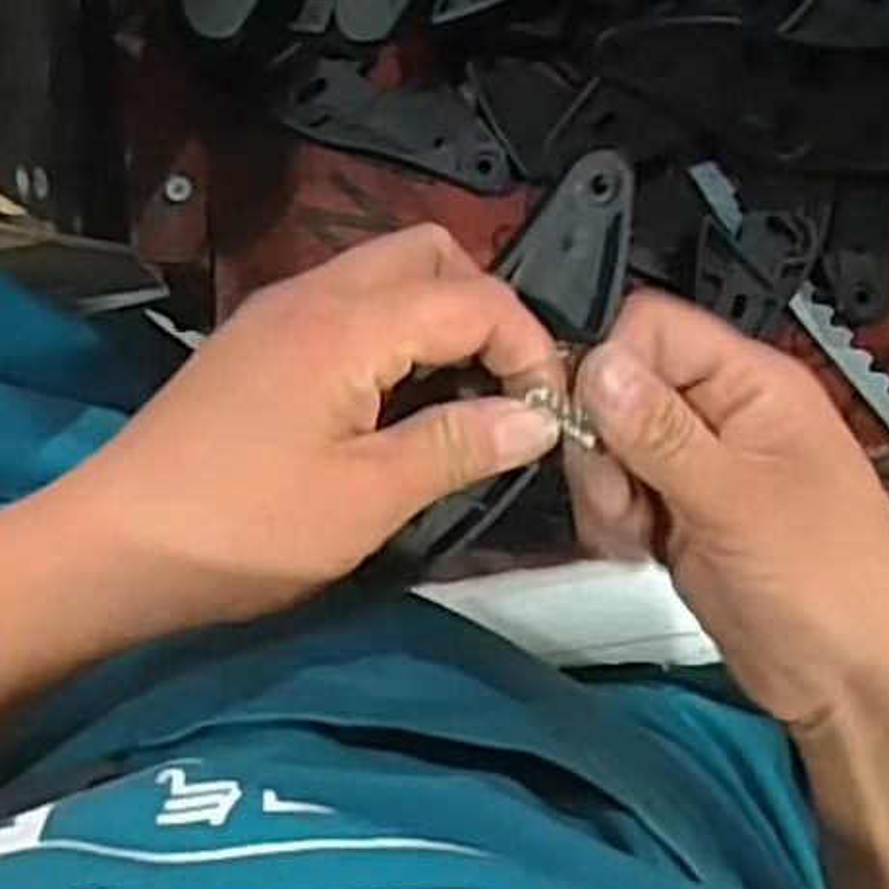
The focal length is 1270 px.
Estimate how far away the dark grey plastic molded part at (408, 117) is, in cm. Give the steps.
Endpoints: (277, 100), (511, 175)
True span ≈ 8.6 cm
Span in pixels = √((511 - 277)² + (175 - 100)²) = 246 px
Depth = focal length · true span / span in pixels = 1270 · 8.6 / 246 = 44.4 cm
